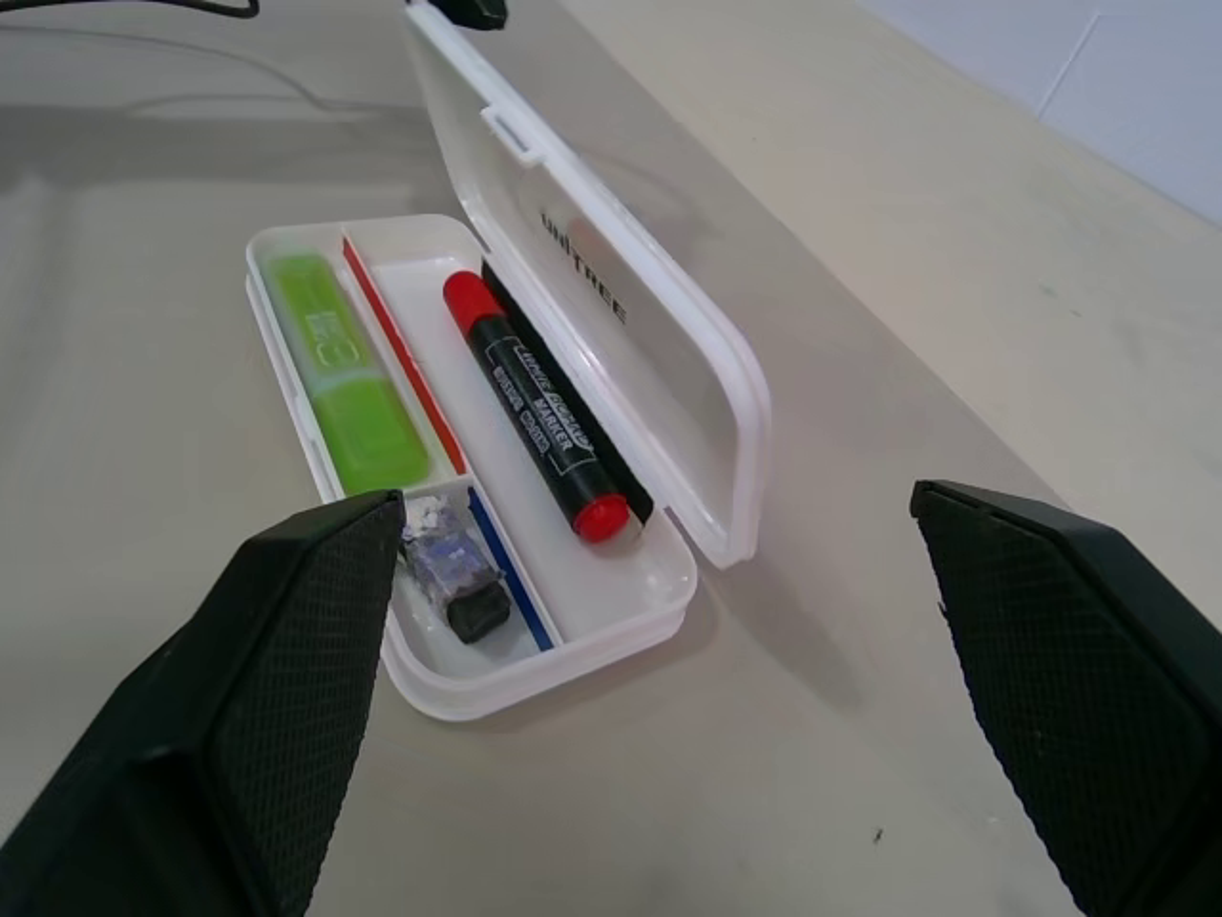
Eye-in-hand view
* **object width the red marker at (587, 495) (mm):** 17
* **the red marker at (587, 495) observed depth (mm):** 218
* **line length the green highlighter at (375, 447) to the red marker at (587, 495) (mm):** 63
* **viewer distance to the green highlighter at (375, 447) (mm):** 218
